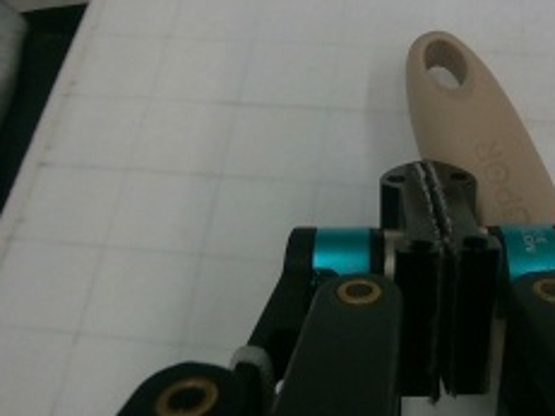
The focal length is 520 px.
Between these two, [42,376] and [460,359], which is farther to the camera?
[42,376]

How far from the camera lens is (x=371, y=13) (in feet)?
0.451

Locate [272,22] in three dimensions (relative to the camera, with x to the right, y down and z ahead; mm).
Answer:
(-1, -50, 143)

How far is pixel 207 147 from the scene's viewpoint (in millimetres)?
131

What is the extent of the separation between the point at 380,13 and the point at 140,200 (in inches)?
3.08

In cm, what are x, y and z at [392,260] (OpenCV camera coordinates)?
(1.6, 0.7, 7.2)

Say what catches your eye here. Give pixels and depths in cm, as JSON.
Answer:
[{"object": "spatula handle", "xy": [462, 107], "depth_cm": 10.3}]

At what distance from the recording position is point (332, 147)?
0.406 ft

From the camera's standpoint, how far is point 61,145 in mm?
141

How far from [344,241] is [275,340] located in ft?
0.056

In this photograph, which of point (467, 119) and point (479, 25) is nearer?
point (467, 119)

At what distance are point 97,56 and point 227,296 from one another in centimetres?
7.9

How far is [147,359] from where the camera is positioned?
114 millimetres

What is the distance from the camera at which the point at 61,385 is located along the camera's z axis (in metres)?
0.116

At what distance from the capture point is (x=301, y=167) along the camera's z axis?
124mm

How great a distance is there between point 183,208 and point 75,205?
0.026 metres

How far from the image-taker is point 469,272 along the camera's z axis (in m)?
0.068
